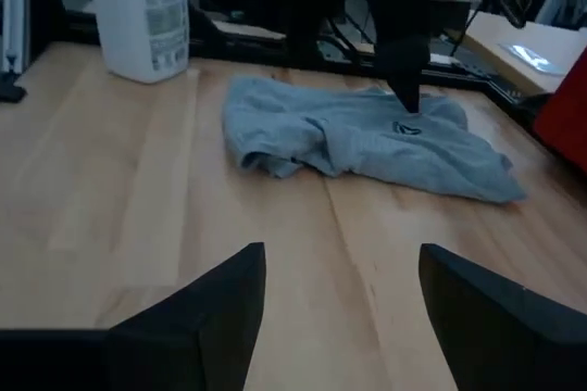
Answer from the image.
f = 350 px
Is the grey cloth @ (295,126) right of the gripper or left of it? left
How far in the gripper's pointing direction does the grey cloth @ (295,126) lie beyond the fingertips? 25.7 centimeters
